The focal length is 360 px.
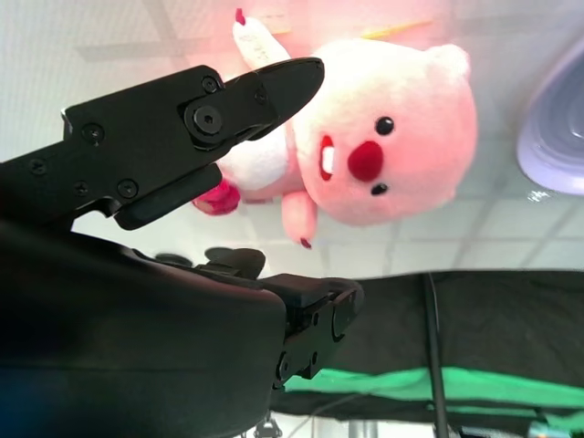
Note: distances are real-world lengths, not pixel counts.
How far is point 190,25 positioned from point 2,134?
22.0 centimetres

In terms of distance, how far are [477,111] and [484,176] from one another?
84 mm

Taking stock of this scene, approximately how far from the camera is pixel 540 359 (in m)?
0.73

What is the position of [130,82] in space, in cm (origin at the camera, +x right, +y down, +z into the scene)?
(-12.2, -10.4, 26.6)

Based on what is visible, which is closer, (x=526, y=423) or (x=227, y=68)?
(x=227, y=68)

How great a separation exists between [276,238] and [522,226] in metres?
0.28

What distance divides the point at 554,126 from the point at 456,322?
578mm

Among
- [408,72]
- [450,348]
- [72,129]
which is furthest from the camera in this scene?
[450,348]

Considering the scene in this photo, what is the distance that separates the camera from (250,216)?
0.41 metres

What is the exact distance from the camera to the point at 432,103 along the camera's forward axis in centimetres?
19.6

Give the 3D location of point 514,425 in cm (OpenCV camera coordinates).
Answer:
(70.1, 65.1, 113.4)

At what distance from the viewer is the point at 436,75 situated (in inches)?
7.55

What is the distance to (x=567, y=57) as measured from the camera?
0.751ft

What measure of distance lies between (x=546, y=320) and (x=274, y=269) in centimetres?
62.6

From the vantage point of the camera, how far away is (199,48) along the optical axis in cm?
24.1

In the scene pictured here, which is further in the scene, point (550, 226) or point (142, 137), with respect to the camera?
point (550, 226)

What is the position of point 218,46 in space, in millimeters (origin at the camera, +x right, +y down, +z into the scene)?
(-51, -117, 239)

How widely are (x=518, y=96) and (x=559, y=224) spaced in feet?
0.69

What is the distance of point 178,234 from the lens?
451 mm

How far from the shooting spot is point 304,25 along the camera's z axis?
0.22 m

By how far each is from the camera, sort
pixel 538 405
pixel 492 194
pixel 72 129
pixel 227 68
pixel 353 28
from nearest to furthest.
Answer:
pixel 72 129
pixel 353 28
pixel 227 68
pixel 492 194
pixel 538 405

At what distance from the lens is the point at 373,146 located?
207 millimetres

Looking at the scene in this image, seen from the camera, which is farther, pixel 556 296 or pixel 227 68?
pixel 556 296
